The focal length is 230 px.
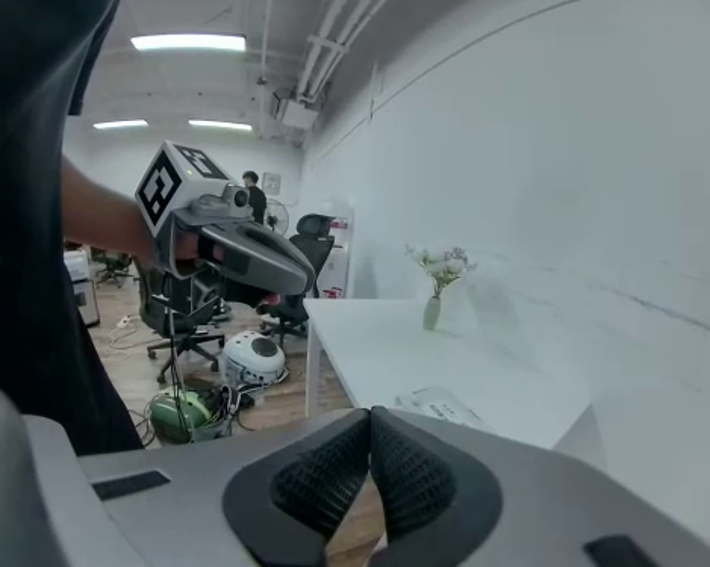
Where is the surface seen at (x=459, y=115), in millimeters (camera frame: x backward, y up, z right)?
(-1050, 945, 569)

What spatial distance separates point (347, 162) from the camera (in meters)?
2.703

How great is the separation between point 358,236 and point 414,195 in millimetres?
947

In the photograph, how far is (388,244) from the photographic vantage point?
1762mm

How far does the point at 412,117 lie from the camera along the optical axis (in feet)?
4.841

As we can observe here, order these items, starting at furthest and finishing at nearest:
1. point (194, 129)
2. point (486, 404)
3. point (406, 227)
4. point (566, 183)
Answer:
1. point (194, 129)
2. point (406, 227)
3. point (566, 183)
4. point (486, 404)

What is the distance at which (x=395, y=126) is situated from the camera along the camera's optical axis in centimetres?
168.8

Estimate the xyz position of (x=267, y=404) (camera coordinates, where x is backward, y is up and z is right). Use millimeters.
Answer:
(-1497, -876, -648)

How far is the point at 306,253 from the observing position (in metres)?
1.864

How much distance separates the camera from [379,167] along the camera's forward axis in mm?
1939

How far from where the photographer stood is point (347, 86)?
2.838 m

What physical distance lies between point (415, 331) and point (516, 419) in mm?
503

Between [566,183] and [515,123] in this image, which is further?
[515,123]

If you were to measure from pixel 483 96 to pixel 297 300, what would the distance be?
195.6 centimetres

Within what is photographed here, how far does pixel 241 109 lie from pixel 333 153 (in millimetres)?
3380

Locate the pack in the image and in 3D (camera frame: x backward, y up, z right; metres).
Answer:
(436, 405), at (-0.417, -0.251, 0.166)

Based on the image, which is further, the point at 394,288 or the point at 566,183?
the point at 394,288

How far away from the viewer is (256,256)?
0.185 metres
